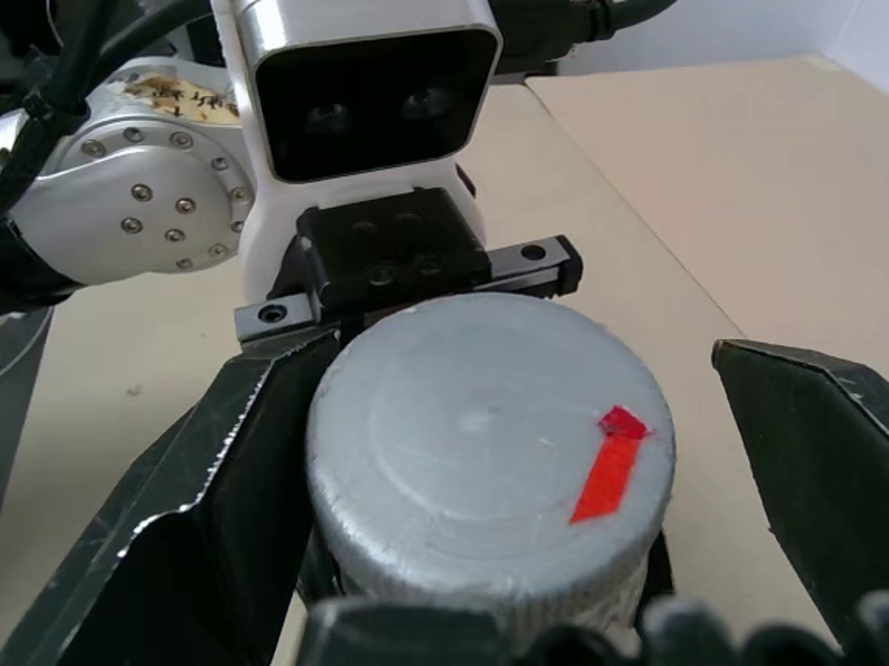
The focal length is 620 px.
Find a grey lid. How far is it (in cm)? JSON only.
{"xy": [456, 437], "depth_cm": 7.4}
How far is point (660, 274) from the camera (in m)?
0.424
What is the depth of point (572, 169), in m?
0.526
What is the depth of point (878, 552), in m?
0.065
